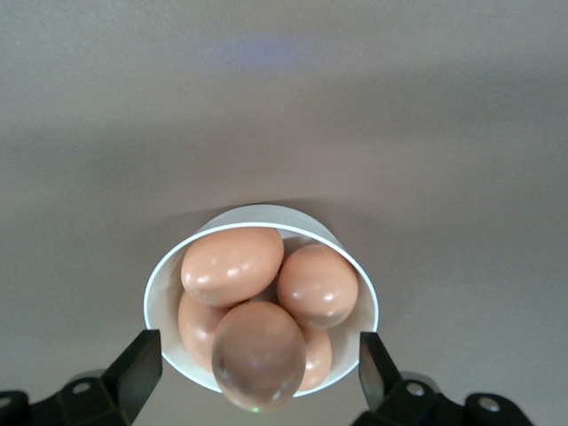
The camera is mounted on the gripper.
**Question:** Output the position of the brown egg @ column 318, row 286 minus the position of the fingertips, along camera axes x right, y down, z forward, in mm.
**Answer:** (26, -25, 4)

